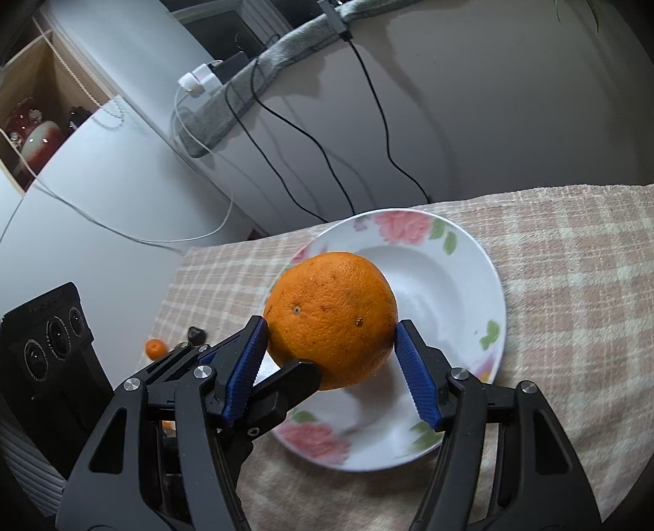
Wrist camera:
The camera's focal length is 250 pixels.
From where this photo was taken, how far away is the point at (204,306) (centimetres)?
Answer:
Looks like 32.9 cm.
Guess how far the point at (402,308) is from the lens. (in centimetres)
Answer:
About 16.5 cm from the camera.
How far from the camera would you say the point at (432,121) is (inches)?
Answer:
Estimated at 11.5 in.
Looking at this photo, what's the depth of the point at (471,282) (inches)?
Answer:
5.1 in, roughly.
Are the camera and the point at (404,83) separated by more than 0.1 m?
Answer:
Yes
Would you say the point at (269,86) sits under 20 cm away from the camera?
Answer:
No
